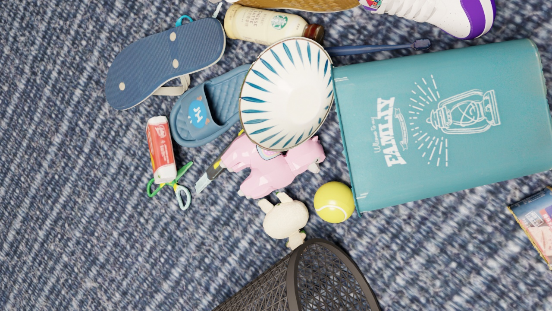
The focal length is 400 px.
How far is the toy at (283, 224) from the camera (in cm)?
66.8
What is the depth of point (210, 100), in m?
0.669
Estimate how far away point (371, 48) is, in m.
0.604
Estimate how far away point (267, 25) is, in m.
0.618
